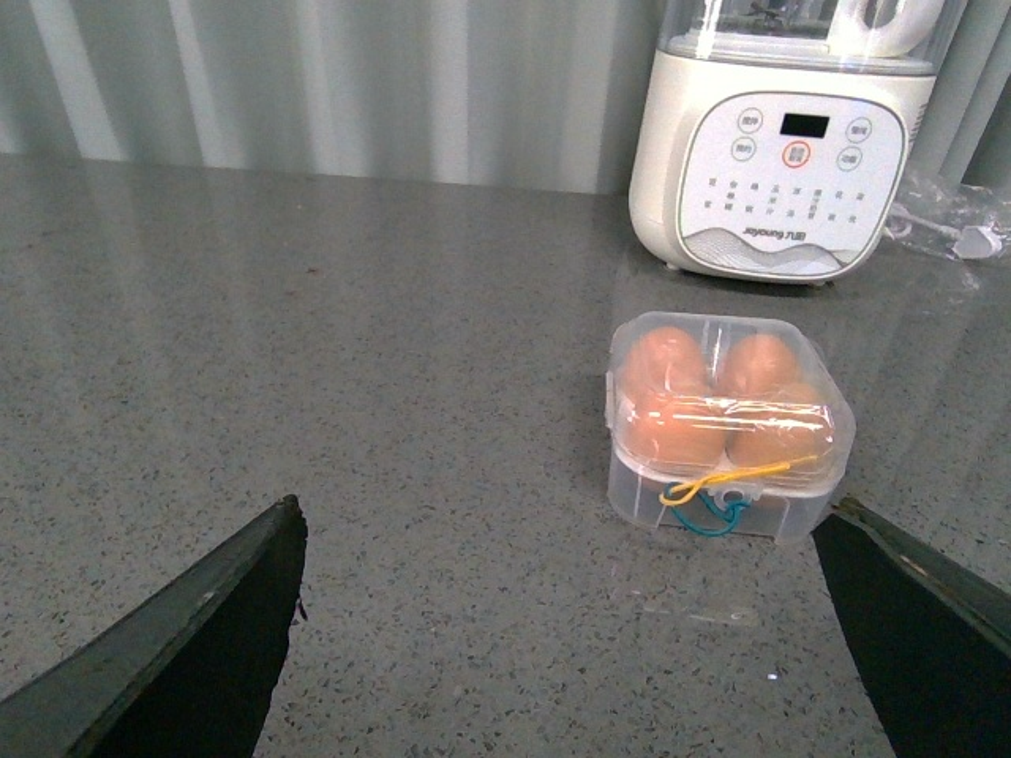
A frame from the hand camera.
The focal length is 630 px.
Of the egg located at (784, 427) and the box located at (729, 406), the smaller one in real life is the egg.
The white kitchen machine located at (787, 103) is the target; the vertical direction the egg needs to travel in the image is up.
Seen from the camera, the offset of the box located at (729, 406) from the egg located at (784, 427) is 1.9 cm to the left, 0.8 cm up and 1.1 cm forward.
